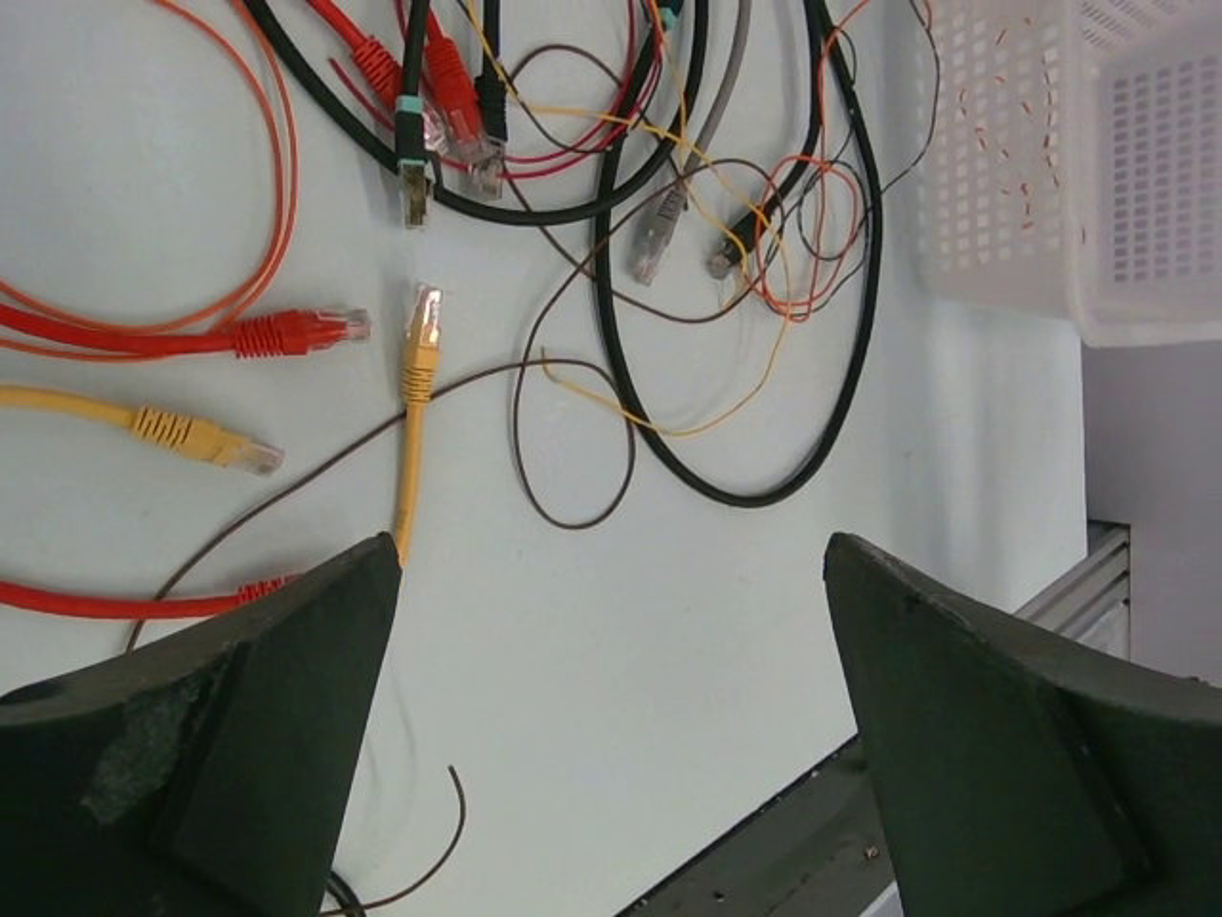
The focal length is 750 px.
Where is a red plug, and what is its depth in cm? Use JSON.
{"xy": [294, 333], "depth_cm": 24.3}
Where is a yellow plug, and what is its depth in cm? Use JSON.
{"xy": [422, 348], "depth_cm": 26.7}
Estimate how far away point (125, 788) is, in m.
0.07
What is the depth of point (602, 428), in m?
0.34
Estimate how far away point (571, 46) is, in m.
0.31
